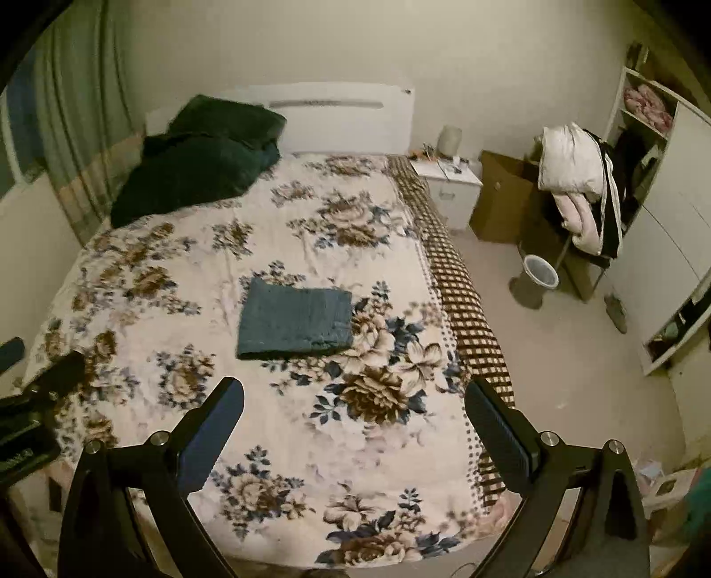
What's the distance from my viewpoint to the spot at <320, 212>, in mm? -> 1152 millimeters, roughly.
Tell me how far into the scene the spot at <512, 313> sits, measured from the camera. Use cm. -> Roughly 157.8 centimeters from the viewpoint.
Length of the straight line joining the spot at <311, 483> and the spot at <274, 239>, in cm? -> Around 85.3 centimeters, point to point.
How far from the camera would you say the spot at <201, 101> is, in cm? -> That's 119.4 centimeters.
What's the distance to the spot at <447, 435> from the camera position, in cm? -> It's roughly 60.0 centimeters from the lens.
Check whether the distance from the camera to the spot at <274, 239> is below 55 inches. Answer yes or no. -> Yes.
